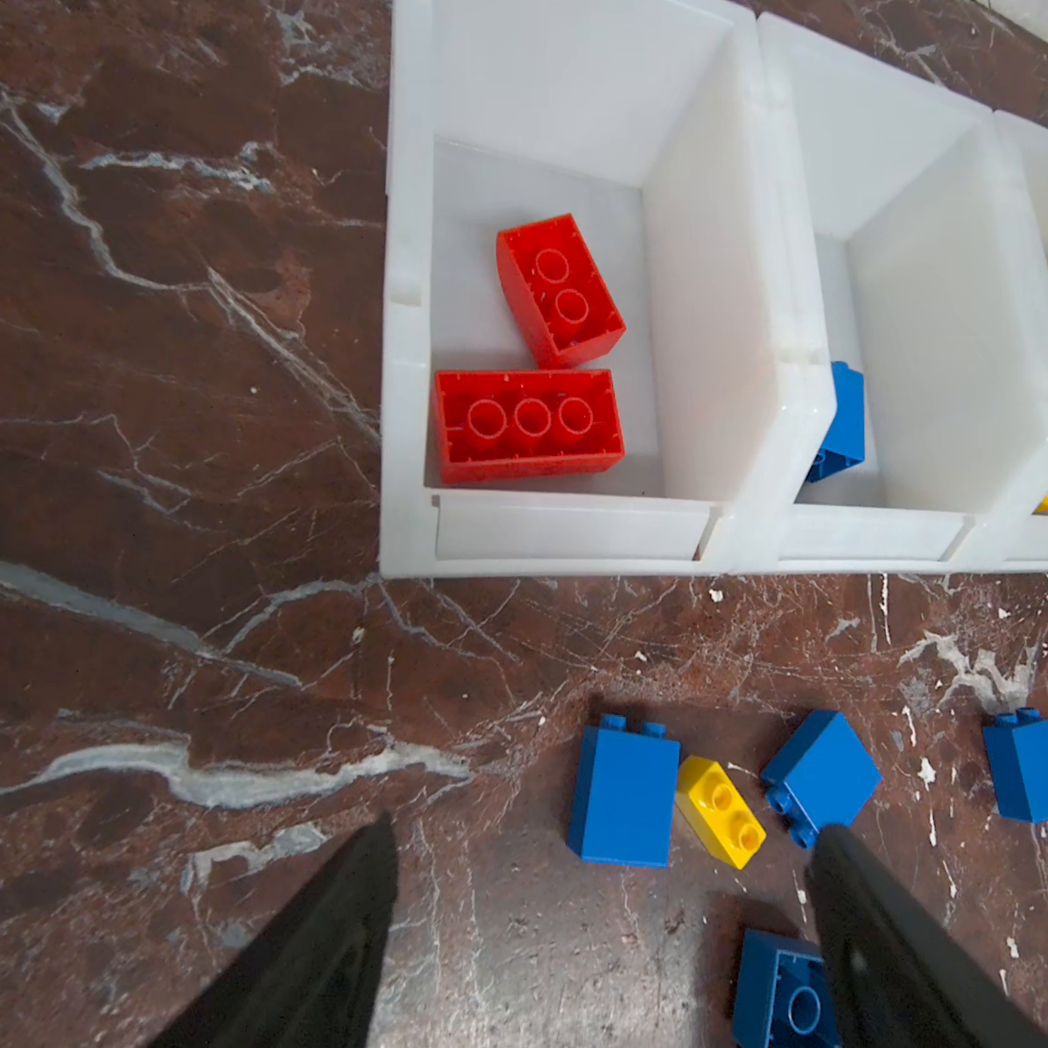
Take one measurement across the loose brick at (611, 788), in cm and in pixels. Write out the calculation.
Real span ≈ 3.4 cm
Edges: (576, 785), (674, 796)
Span in the image = √((674 - 576)² + (796 - 785)²) = 99 px
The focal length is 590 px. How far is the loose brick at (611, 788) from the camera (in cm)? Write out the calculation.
Distance from the camera = focal length · real span / span in the image = 590 · 3.4 / 99 = 20.3 cm
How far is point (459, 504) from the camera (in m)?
0.168
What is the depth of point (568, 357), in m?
0.219
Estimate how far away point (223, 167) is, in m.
0.207
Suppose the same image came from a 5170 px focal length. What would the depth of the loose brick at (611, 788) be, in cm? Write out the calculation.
Distance from the camera = focal length · real span / span in the image = 5170 · 3.4 / 99 = 177.6 cm
